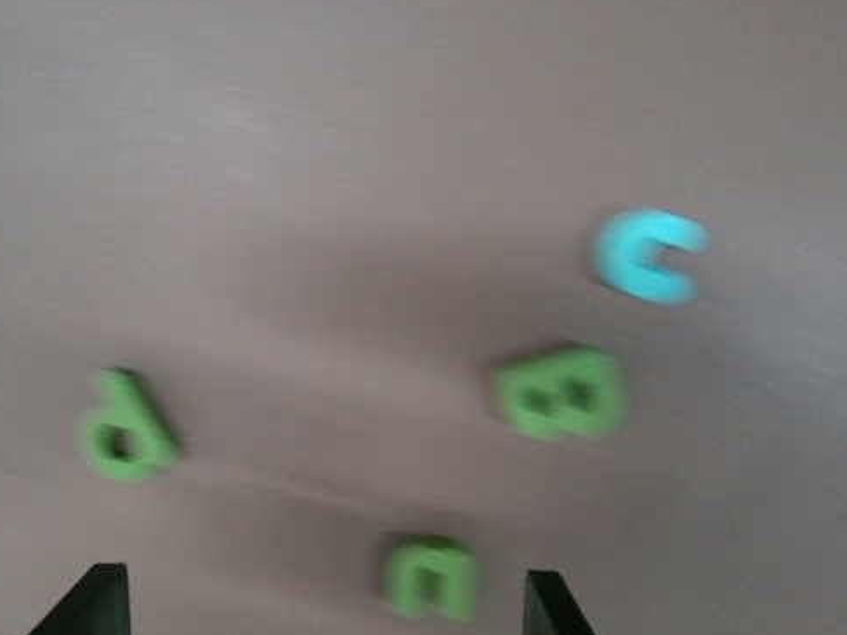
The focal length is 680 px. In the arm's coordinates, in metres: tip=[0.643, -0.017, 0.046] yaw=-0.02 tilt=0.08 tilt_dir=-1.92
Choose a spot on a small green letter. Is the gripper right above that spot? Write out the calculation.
Small green letter: pixel (127, 443)
Where the gripper would land: (341, 514)
Offset right in the picture ≈ -0.068 m
Offset up in the picture ≈ 0.025 m
Picture right, in the arm's axes = (cos(yaw), sin(yaw)) = (cos(-0.02), sin(-0.02)) = (1.000, -0.020)
Picture up, in the arm's axes = (-sin(yaw), cos(yaw)) = (0.020, 1.000)
Move = offset right * picture right + offset up * picture up = -0.068 * (1.000, -0.020) + 0.025 * (0.020, 1.000) = (-0.068, 0.026) m
New position = tip + move = (0.643, -0.017) + (-0.068, 0.026) = (0.575, 0.009) m
Distance to move = sqrt((-0.068)^2 + 0.026^2) = 0.073 m
Lined up (within 0.02 m)? 0.073 >= 0.02, so no
